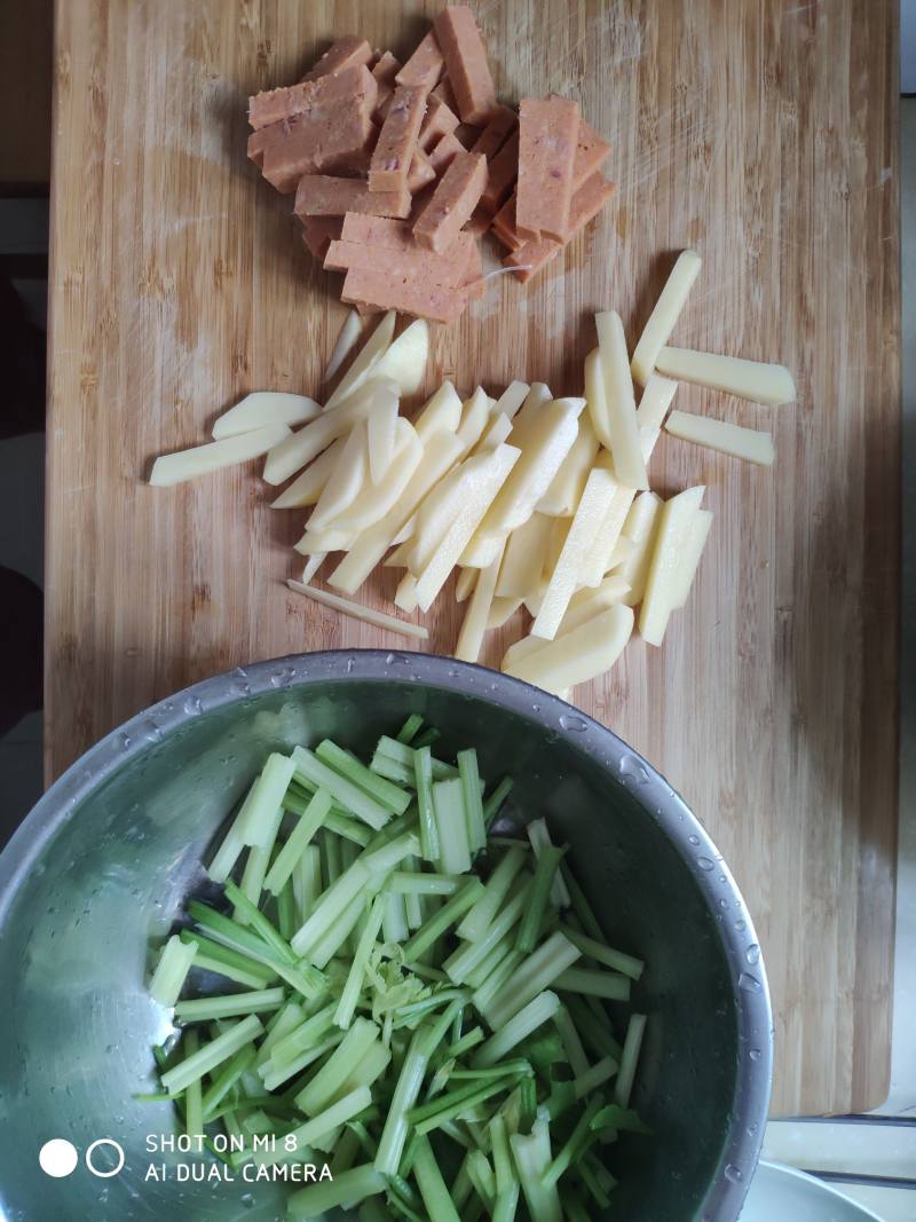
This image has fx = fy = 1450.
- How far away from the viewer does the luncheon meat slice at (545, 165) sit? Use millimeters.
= 489
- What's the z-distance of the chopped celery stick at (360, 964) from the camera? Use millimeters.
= 474
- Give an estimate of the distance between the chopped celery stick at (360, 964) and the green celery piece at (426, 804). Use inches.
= 2.2
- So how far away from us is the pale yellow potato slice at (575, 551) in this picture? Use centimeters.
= 49.3
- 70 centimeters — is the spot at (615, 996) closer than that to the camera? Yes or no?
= Yes.
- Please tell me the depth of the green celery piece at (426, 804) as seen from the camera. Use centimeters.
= 47.5
